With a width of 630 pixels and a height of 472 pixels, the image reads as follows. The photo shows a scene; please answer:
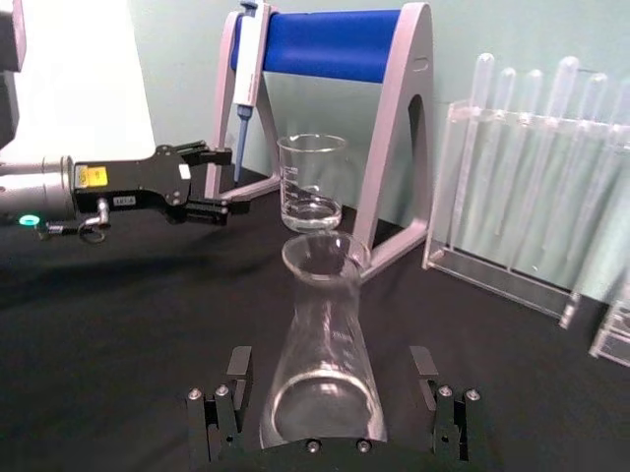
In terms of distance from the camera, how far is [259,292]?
41.0 cm

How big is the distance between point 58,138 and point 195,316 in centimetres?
76.9

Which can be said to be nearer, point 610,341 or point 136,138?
point 610,341

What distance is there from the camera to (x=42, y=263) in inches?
18.05

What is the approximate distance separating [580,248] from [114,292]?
49.0 cm

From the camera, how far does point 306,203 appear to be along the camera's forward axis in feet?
1.697

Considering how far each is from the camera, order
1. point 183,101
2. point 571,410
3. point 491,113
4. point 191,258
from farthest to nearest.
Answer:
point 183,101 → point 191,258 → point 491,113 → point 571,410

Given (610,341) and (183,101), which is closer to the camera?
(610,341)

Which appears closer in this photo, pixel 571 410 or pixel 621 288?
pixel 571 410

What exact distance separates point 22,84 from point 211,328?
0.803 metres

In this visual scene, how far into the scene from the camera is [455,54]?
1.388 ft

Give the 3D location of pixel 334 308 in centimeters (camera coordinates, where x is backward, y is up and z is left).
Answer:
(-20.0, -3.7, -1.1)

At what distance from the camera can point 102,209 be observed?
32.2 centimetres

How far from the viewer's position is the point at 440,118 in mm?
461

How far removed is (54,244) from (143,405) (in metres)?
0.316

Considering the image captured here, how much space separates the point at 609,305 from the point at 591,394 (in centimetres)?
14.3

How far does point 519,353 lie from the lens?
334 millimetres

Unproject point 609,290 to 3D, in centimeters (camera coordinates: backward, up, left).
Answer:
(-39.4, -5.6, -30.5)

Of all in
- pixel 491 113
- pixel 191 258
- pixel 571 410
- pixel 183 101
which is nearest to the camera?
pixel 571 410

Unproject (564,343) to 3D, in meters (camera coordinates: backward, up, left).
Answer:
(-0.344, -0.096, -0.226)

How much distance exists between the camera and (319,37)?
0.427 m

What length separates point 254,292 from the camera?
1.346 ft

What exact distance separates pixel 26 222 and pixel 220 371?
0.659ft
